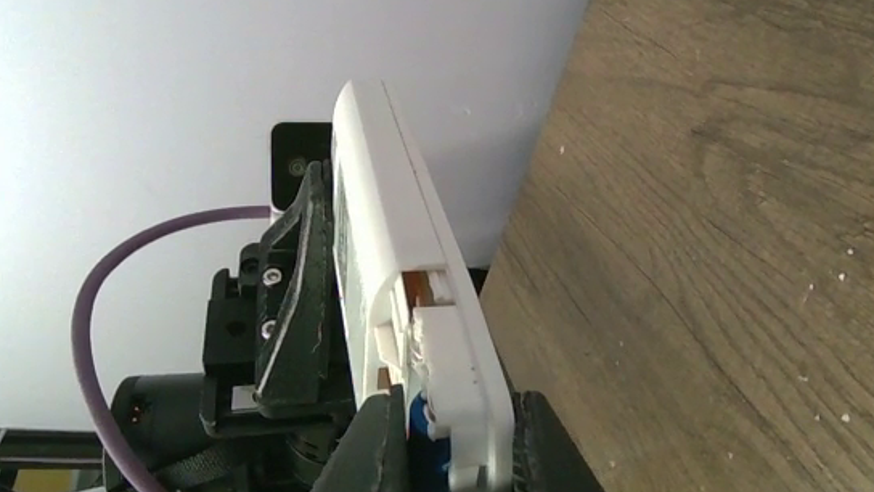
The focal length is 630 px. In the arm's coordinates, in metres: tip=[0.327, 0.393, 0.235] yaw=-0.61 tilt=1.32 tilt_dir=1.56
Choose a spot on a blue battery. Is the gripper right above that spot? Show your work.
Blue battery: pixel (423, 484)
Spot straight below the gripper: right of the picture
Offset right in the picture ~ 0.005 m (measured parallel to the ground, though from here the point appears left of the landing spot)
Offset up in the picture ~ -0.009 m
Picture right, in the arm's axes = (cos(yaw), sin(yaw)) = (cos(-0.61), sin(-0.61)) = (0.820, -0.573)
Picture up, in the arm's axes = (-sin(yaw), cos(yaw)) = (0.573, 0.820)
Move = offset right * picture right + offset up * picture up = 0.005 * (0.820, -0.573) + (-0.009) * (0.573, 0.820) = (-0.001, -0.010) m
Target = tip + move = (0.327, 0.393) + (-0.001, -0.010) = (0.326, 0.383) m
Length of the move = sqrt((-0.001)**2 + (-0.010)**2) = 0.010 m
Lined up (within 0.02 m)? 0.010 < 0.02, so yes
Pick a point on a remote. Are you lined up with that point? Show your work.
Remote: pixel (389, 221)
Spot straight below the gripper: right of the picture
Offset right in the picture ~ -0.007 m
Offset up in the picture ~ 0.036 m
Picture right, in the arm's axes = (cos(yaw), sin(yaw)) = (cos(-0.61), sin(-0.61)) = (0.820, -0.573)
Picture up, in the arm's axes = (-sin(yaw), cos(yaw)) = (0.573, 0.820)
Move = offset right * picture right + offset up * picture up = -0.007 * (0.820, -0.573) + 0.036 * (0.573, 0.820) = (0.015, 0.034) m
Target = tip + move = (0.327, 0.393) + (0.015, 0.034) = (0.342, 0.427) m
Length of the move = sqrt(0.015**2 + 0.034**2) = 0.037 m
Lined up (within 0.02 m)? 0.037 >= 0.02, so no
